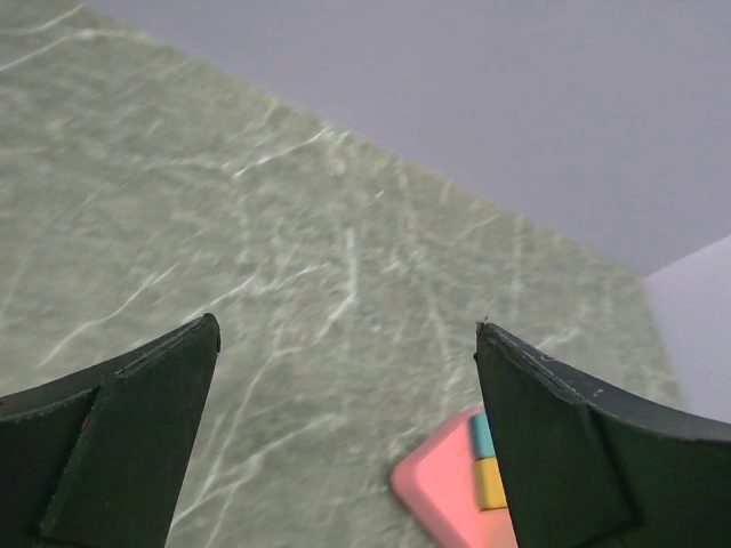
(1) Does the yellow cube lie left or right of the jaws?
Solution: The answer is right.
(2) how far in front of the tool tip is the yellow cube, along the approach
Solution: Around 0.029 m forward.
